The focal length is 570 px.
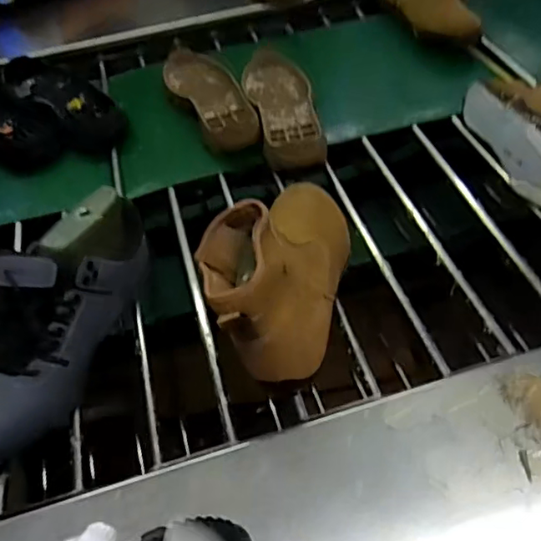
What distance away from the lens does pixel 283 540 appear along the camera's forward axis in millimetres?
421

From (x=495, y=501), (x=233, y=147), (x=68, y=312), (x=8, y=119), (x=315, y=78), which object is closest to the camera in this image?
(x=495, y=501)

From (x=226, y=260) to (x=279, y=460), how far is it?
17.8cm

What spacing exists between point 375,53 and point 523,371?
68.6 cm

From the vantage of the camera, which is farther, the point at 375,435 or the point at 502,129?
the point at 502,129

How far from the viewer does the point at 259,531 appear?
0.428 meters

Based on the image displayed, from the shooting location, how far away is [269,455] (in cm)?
46.7

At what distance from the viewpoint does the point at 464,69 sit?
0.902 meters

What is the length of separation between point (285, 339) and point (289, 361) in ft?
0.077

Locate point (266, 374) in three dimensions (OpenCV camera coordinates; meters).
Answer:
(-0.003, 0.091, 0.496)

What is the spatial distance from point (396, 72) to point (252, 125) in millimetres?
326

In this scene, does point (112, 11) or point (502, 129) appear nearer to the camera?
point (502, 129)

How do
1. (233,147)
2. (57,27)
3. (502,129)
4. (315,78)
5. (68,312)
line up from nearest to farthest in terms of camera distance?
(68,312) → (502,129) → (233,147) → (315,78) → (57,27)

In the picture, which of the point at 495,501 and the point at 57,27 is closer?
the point at 495,501

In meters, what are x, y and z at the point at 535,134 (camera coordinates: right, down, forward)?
(0.298, -0.153, 0.638)

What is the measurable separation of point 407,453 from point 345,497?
6.1cm

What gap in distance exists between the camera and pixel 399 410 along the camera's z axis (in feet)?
1.581

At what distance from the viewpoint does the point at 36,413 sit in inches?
20.33

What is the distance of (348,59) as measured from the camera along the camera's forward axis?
1000 millimetres

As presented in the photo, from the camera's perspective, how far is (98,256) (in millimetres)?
549

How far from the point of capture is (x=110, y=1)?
1.307 m

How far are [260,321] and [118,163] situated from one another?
452mm

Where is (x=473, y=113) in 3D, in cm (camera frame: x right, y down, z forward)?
(27.5, -21.3, 76.7)
